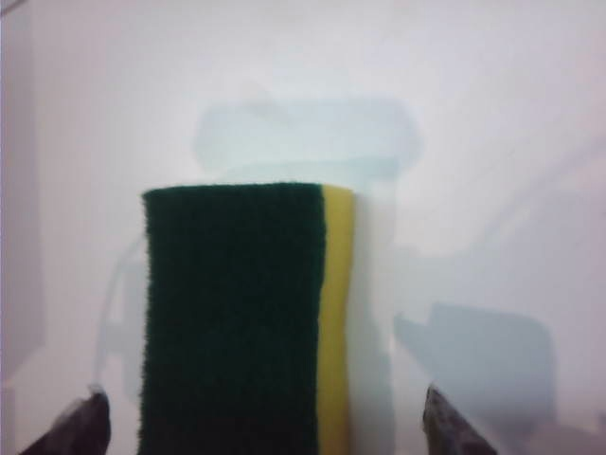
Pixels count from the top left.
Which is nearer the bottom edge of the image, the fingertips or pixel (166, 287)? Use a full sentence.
The fingertips are nearer the bottom of the image than pixel (166, 287).
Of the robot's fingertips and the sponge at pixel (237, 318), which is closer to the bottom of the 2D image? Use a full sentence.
The robot's fingertips are nearer the bottom of the 2D image than the sponge at pixel (237, 318).
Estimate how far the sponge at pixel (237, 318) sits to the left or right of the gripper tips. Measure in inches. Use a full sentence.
The lateral move that lines the hand up with the sponge at pixel (237, 318) is 0.6 inches to the left.
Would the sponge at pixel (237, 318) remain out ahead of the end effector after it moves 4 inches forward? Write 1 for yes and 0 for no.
0
